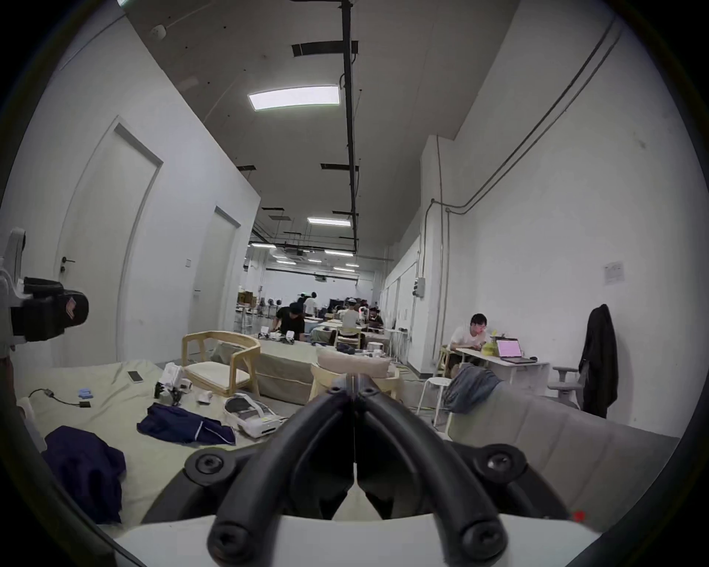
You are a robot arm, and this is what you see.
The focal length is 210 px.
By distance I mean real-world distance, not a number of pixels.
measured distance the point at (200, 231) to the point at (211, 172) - 86 centimetres
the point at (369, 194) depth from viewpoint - 689 centimetres
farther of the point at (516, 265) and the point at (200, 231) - the point at (200, 231)
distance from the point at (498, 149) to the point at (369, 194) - 500 centimetres
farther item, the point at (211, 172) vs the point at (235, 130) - the point at (235, 130)
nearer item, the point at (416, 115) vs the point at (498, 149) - the point at (498, 149)
